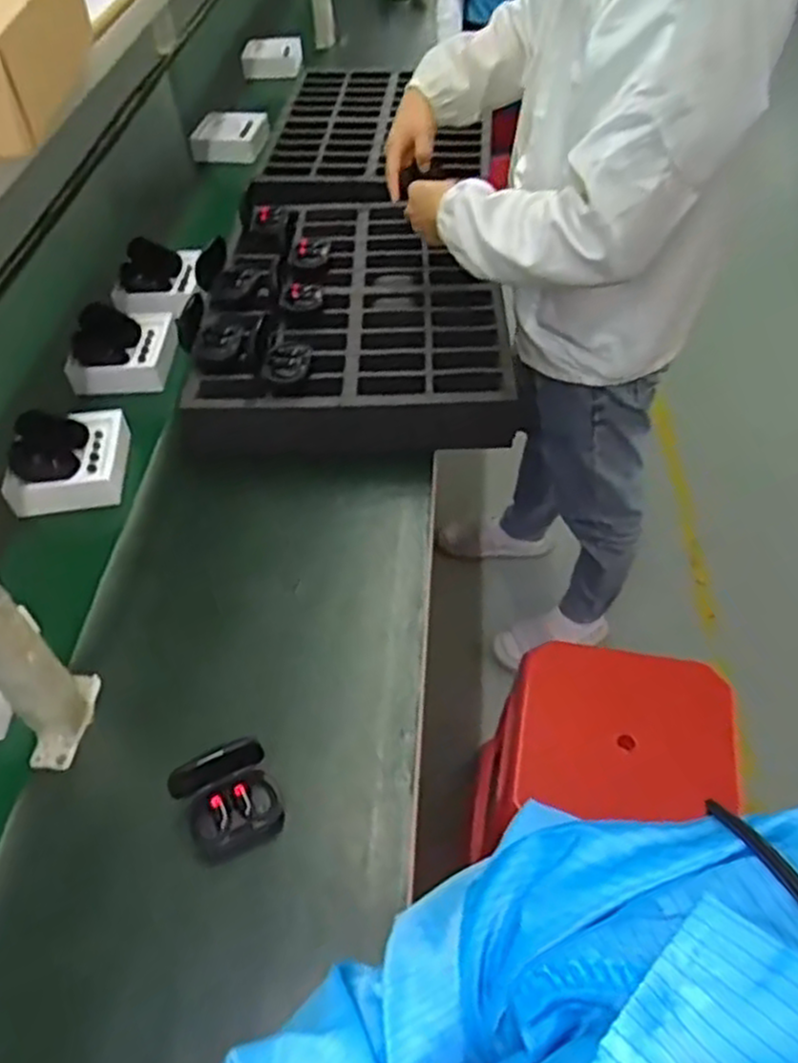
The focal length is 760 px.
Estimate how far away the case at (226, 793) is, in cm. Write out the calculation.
Edges: (207, 752), (251, 850)
True size ≈ 10.0 cm
Size in the image = √((251 - 207)² + (850 - 752)²) = 107 px
Distance from the camera = focal length · true size / size in the image = 760 · 10.0 / 107 = 71.0 cm
